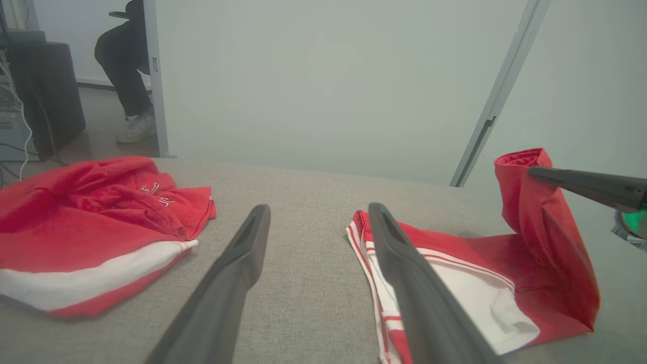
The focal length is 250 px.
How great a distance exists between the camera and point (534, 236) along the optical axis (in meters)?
0.27

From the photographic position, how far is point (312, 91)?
2.362 feet

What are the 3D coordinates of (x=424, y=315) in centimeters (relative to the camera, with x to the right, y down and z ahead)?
(2.5, 3.0, 6.1)

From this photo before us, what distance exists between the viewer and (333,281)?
25.0 cm

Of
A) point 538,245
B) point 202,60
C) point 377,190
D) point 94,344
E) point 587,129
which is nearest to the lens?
point 94,344

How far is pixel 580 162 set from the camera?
0.93 metres

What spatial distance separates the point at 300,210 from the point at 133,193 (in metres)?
0.19

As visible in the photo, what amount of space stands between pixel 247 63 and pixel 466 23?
0.61 metres

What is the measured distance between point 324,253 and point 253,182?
193 millimetres

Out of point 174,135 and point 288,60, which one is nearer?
point 288,60

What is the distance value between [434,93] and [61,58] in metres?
1.78

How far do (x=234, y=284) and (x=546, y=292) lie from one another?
35.8cm

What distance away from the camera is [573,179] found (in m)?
0.21

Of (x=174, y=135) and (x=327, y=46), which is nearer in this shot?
(x=327, y=46)

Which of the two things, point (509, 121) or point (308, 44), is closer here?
point (308, 44)

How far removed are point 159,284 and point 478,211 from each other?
487mm

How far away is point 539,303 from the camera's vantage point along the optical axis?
0.26 meters

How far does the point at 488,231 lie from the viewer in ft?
1.26

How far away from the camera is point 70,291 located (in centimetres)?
17.5

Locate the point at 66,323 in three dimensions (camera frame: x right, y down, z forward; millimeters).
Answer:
(-196, 99, 178)

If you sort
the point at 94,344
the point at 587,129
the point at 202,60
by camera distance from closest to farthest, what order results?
1. the point at 94,344
2. the point at 202,60
3. the point at 587,129

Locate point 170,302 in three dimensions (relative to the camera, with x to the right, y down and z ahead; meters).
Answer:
(-0.129, 0.091, 0.206)

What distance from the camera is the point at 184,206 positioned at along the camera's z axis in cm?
28.5
